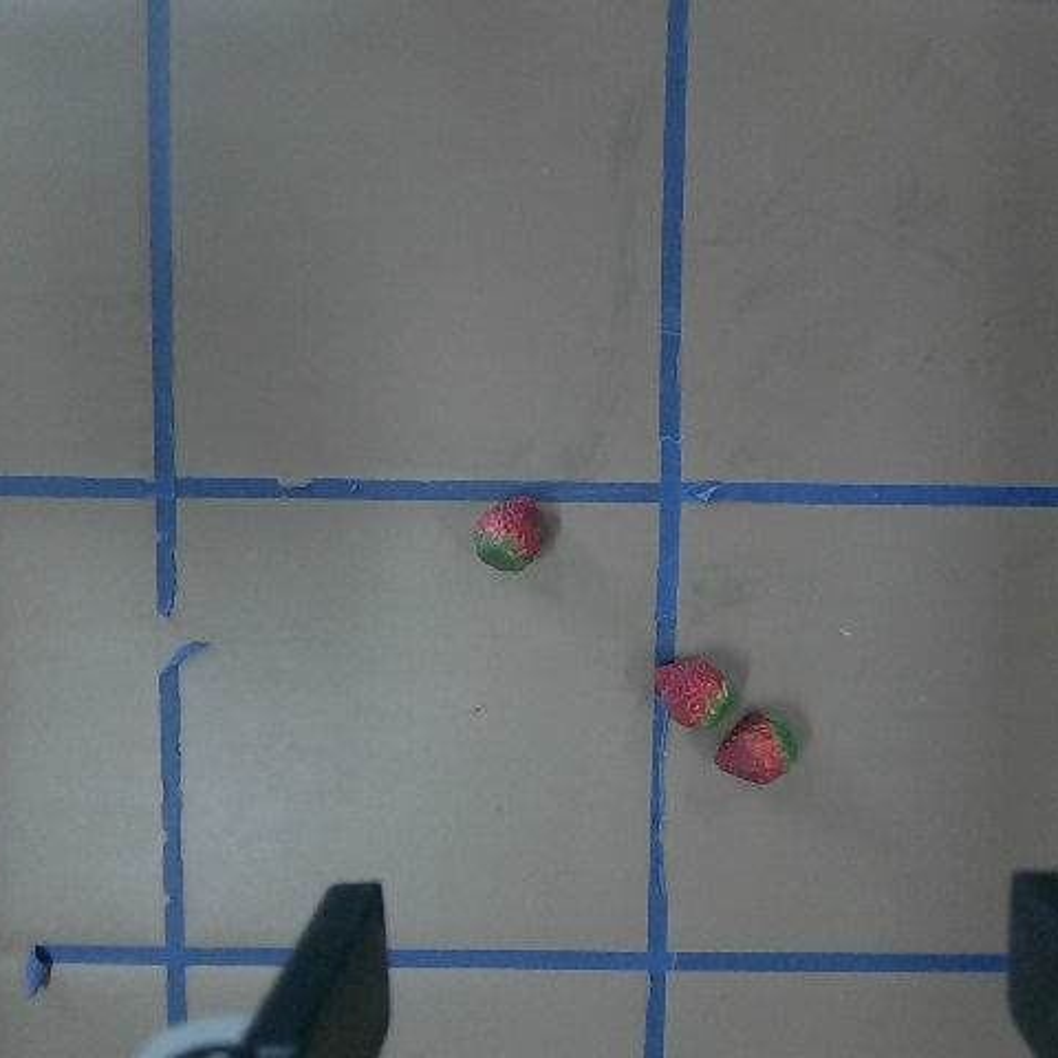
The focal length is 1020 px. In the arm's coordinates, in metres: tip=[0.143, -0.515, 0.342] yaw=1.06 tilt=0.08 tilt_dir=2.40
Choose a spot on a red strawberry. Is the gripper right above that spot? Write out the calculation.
Red strawberry: at (759, 748)
Spot straight below the gripper: (634, 630)
Gap right in the image ≈ 0.057 m
Gap up in the image ≈ -0.053 m
Image right, in the arm's axes = (cos(yaw), sin(yaw)) = (cos(1.06), sin(1.06)) = (0.489, 0.872)
Image up, in the arm's axes = (-sin(yaw), cos(yaw)) = (-0.872, 0.489)
Move = gap right * image right + gap up * image up = 0.057 * (0.489, 0.872) + (-0.053) * (-0.872, 0.489) = (0.074, 0.024) m
Goal = tip + move = (0.143, -0.515) + (0.074, 0.024) = (0.217, -0.491) m
Length of the move = sqrt(0.074^2 + 0.024^2) = 0.078 m
Lined up (within 0.02 m)? 0.078 >= 0.02, so no
